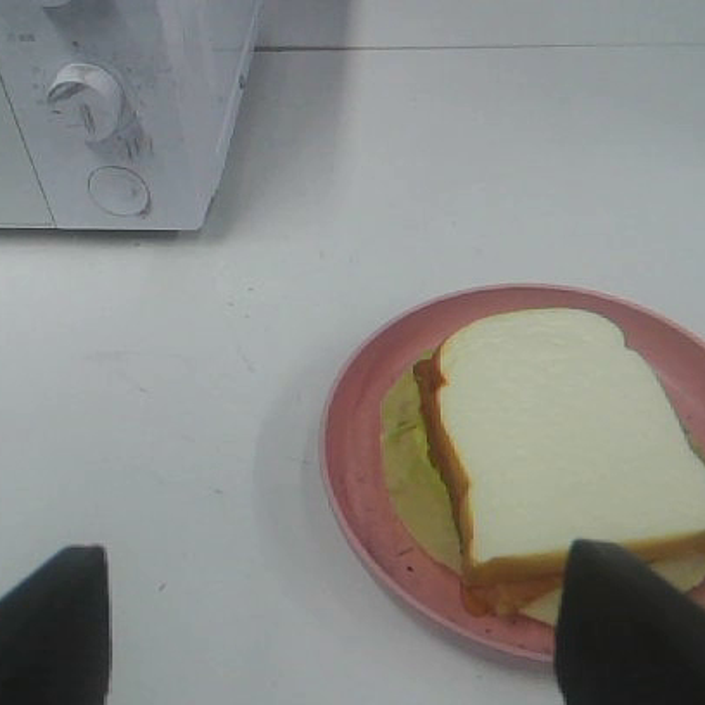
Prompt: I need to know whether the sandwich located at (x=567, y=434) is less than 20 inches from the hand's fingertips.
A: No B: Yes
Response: B

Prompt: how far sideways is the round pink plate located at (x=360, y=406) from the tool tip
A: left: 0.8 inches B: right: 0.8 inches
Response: B

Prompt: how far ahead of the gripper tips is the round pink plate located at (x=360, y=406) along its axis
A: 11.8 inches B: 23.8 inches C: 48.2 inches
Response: A

